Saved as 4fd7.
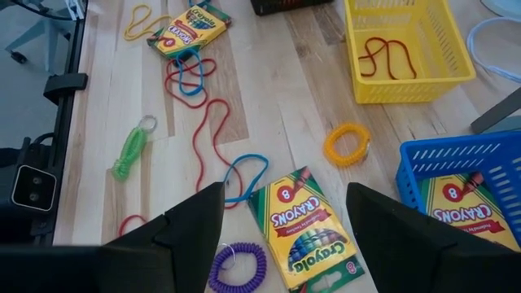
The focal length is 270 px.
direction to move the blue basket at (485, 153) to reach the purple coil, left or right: left
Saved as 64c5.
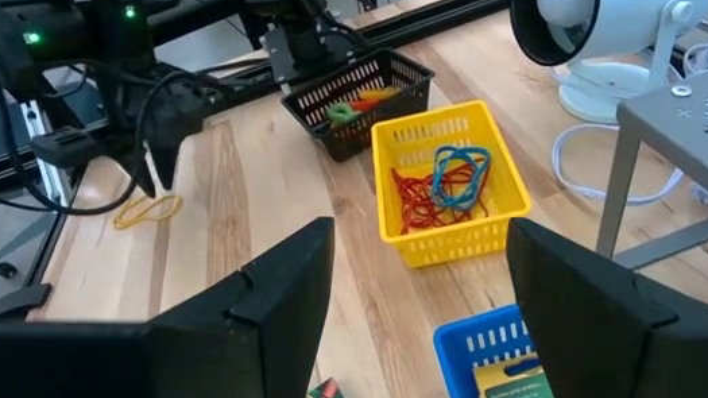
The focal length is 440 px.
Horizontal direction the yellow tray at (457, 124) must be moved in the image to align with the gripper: left.
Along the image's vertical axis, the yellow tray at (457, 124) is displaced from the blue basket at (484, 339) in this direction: up.
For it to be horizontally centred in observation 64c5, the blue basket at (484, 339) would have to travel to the left.
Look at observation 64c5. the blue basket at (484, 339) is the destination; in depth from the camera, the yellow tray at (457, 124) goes closer
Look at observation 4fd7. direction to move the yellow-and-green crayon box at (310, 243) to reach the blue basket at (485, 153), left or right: right
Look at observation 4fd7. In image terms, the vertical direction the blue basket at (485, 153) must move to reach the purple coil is down.
